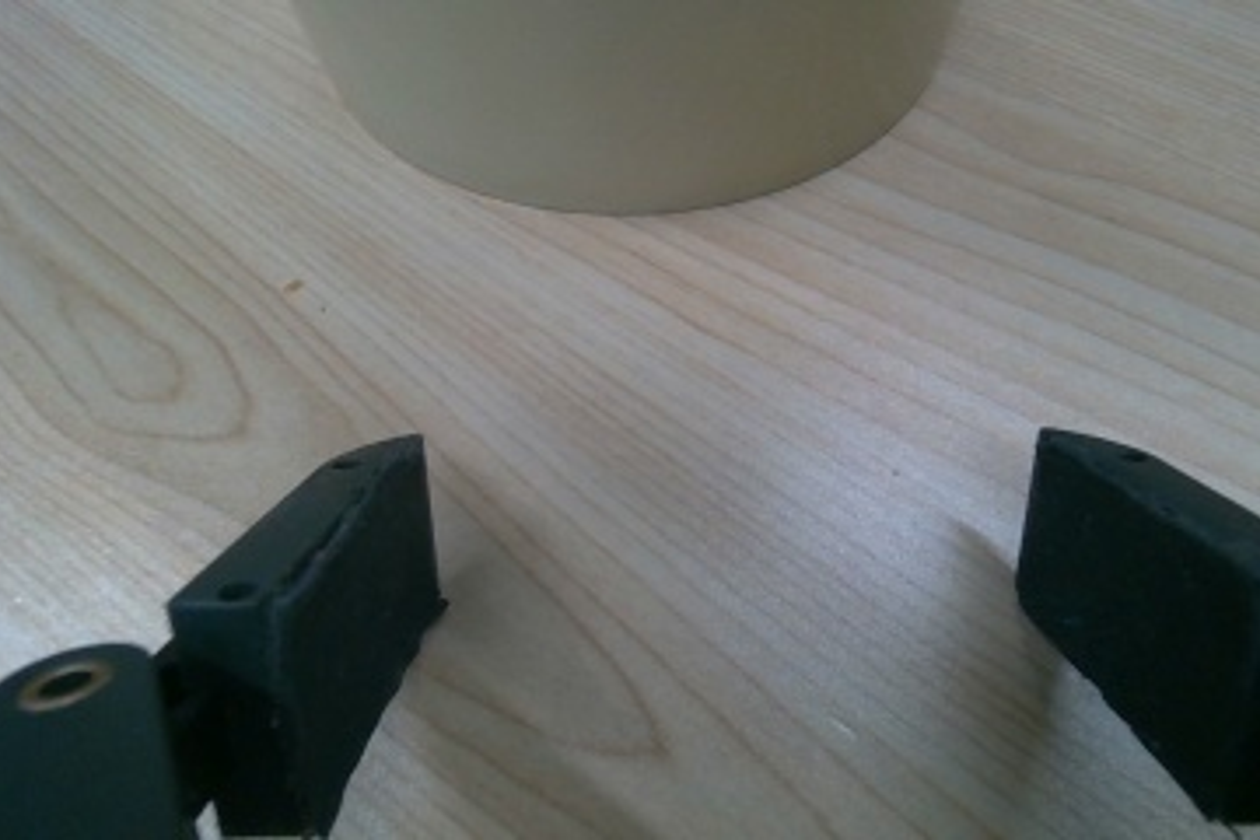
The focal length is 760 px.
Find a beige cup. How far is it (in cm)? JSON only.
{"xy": [624, 92], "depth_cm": 11.4}
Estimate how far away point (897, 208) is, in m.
0.136
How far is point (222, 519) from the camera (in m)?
0.107
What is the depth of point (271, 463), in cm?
11.1
